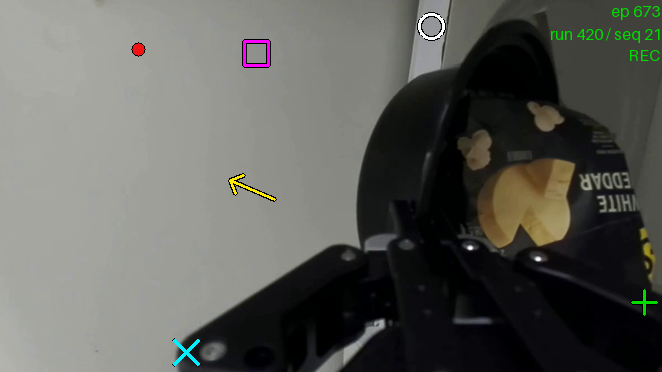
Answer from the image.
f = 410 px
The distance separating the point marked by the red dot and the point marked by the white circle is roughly 23.7 cm.
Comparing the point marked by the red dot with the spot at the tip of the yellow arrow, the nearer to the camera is the point marked by the red dot.
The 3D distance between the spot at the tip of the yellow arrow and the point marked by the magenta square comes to 10.3 cm.
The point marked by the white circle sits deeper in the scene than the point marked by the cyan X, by 27.4 cm.
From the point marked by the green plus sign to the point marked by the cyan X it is 10.6 cm.
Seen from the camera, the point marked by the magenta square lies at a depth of 32.2 cm.
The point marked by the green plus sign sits 9.8 cm from the camera.
